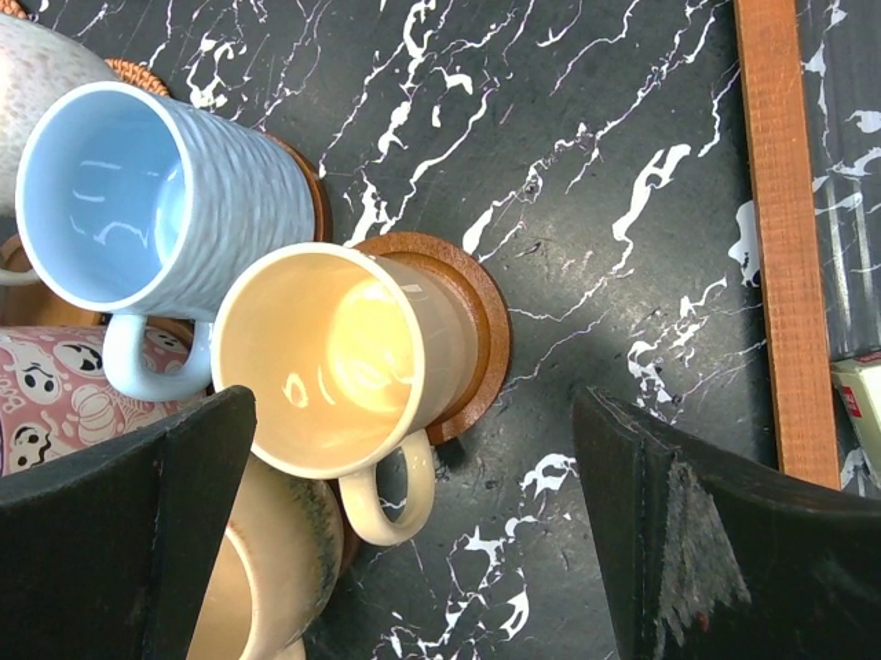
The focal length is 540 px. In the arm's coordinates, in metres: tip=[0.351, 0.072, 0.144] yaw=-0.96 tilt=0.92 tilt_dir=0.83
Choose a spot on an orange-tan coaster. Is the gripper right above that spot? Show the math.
Orange-tan coaster: at (435, 255)
Going straight down, the gripper lands at: (449, 384)
Gap right in the picture ≈ -0.024 m
Gap up in the picture ≈ 0.058 m
Picture right, in the arm's axes = (cos(yaw), sin(yaw)) = (cos(-0.96), sin(-0.96)) = (0.574, -0.819)
Picture up, in the arm's axes = (-sin(yaw), cos(yaw)) = (0.819, 0.574)
Move = gap right * picture right + gap up * picture up = -0.024 * (0.574, -0.819) + 0.058 * (0.819, 0.574) = (0.034, 0.053) m
Goal = tip + move = (0.351, 0.072) + (0.034, 0.053) = (0.385, 0.125) m
Length of the move = sqrt(0.034^2 + 0.053^2) = 0.063 m
Lined up (within 0.02 m)? 0.063 >= 0.02, so no
